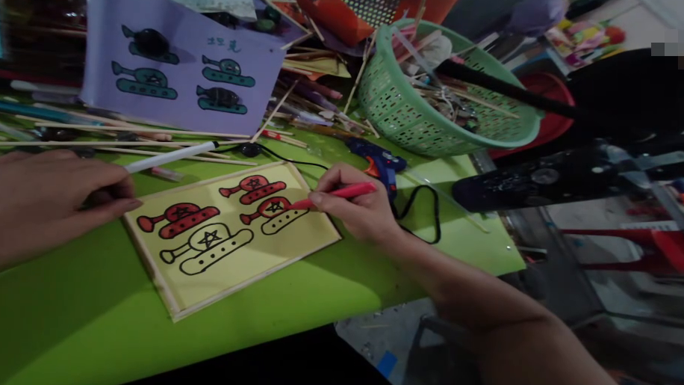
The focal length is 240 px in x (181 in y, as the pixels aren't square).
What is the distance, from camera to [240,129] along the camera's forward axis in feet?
0.855

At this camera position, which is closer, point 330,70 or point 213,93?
point 213,93

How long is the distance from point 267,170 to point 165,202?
0.121m

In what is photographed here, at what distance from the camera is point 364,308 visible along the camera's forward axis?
11.38 inches

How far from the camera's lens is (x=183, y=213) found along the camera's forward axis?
0.210 metres

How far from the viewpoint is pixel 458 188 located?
0.443 meters

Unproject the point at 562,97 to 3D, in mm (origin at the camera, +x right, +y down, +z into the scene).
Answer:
(723, -434, 963)

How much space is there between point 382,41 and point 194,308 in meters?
0.448

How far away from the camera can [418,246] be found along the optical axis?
0.278 metres

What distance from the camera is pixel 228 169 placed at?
0.822ft

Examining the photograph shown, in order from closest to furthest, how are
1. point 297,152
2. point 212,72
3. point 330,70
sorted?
point 212,72, point 297,152, point 330,70

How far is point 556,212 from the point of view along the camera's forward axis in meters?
2.805

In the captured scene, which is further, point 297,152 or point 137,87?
point 297,152

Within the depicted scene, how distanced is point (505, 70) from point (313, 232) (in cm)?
53.2

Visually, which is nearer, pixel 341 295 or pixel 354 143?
pixel 341 295

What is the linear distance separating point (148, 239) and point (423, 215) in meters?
0.359

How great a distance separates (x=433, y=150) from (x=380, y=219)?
224mm

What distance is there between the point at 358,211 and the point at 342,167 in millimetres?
58

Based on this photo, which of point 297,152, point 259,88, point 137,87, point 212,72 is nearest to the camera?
point 137,87

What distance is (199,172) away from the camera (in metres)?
0.231

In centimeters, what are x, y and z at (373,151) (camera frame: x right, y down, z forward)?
(4.3, -8.0, 35.7)

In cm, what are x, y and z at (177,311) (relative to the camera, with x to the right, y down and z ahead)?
(-13.9, 13.5, 18.5)

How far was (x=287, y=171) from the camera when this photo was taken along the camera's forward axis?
0.290 meters
